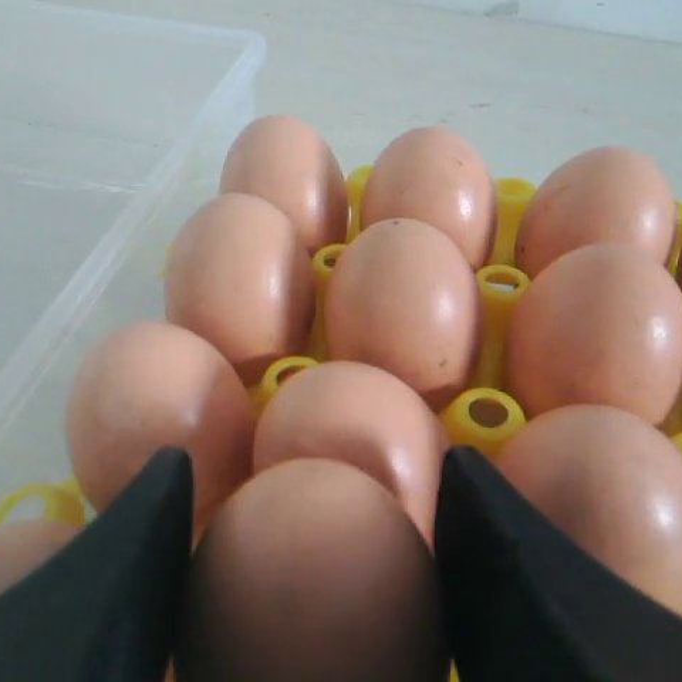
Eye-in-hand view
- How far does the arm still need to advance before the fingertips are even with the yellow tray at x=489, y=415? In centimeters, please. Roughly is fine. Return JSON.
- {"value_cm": 5}
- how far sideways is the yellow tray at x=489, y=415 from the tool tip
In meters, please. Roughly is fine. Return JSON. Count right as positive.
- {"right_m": 0.04}
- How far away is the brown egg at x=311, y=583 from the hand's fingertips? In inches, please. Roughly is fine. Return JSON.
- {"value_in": 1}
